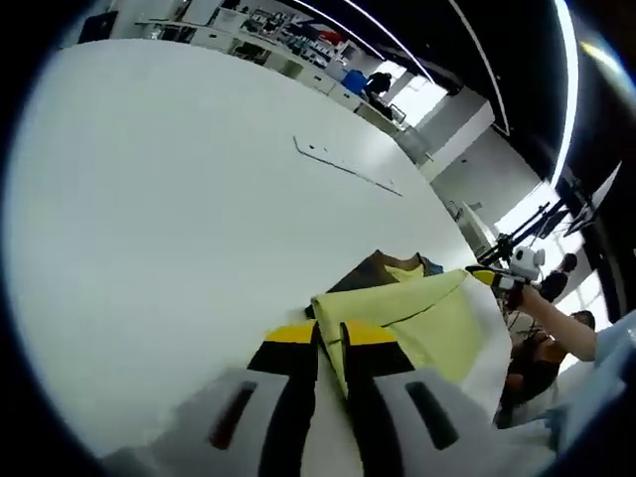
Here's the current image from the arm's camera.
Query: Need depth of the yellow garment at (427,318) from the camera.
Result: About 9 in.
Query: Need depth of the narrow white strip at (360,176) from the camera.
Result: About 15 in.
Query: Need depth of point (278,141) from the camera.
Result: About 11 in.
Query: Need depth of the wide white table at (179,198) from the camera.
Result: About 5 in.
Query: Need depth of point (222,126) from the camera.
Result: About 9 in.
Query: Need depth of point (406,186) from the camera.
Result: About 22 in.
